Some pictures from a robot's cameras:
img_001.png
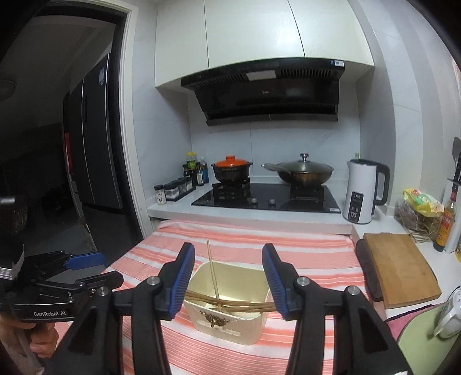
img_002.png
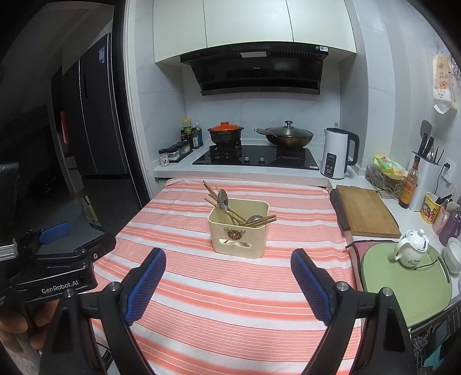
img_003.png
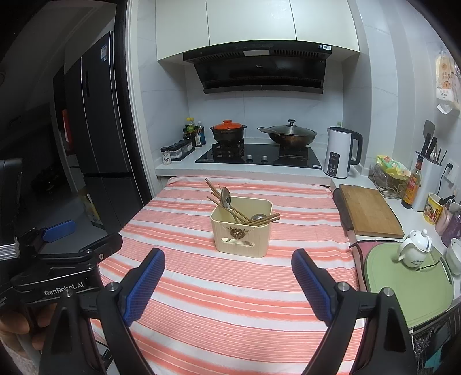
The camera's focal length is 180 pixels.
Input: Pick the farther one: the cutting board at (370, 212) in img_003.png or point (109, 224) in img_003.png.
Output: point (109, 224) in img_003.png
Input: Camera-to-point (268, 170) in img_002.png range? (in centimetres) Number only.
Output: 90
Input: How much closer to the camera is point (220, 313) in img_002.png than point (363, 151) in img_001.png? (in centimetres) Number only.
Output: 51
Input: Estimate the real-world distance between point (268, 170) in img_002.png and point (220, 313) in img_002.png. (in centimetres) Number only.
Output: 73
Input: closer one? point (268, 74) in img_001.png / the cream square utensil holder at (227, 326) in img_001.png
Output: cream square utensil holder at (227, 326) in img_001.png
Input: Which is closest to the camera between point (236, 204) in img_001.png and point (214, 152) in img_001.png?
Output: point (236, 204) in img_001.png
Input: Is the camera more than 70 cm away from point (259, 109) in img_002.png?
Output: yes
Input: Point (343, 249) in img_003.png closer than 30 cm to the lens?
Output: no
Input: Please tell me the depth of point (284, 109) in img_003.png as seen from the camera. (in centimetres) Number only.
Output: 117
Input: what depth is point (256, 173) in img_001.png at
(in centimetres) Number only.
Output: 126
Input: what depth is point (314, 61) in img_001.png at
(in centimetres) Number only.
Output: 57
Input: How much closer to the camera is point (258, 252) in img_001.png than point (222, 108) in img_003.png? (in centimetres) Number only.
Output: 70
